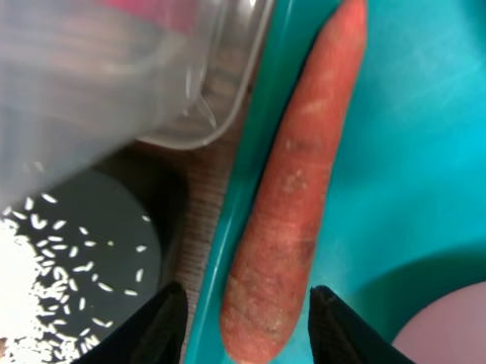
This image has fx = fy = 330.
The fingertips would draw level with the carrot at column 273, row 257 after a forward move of 14 millimeters.
